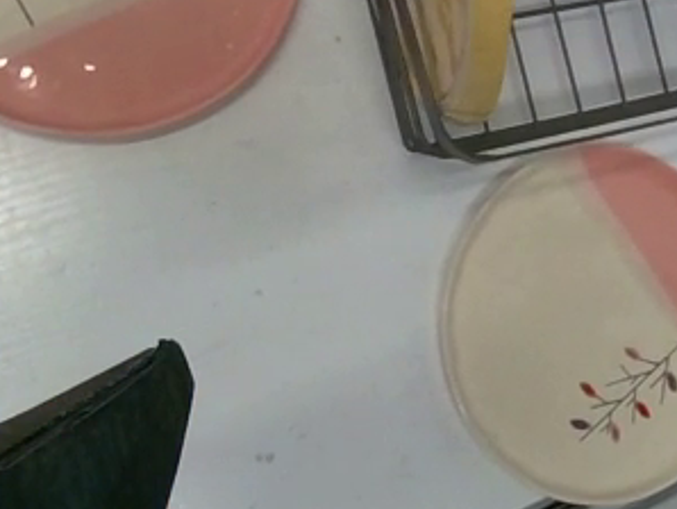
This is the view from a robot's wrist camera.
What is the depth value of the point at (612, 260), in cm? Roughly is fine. 52
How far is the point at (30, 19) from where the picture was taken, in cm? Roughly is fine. 45
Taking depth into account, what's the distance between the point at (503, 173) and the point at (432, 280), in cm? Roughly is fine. 8
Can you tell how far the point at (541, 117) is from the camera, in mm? 514
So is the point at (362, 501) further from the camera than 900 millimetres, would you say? no
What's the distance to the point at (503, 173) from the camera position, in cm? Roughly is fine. 51
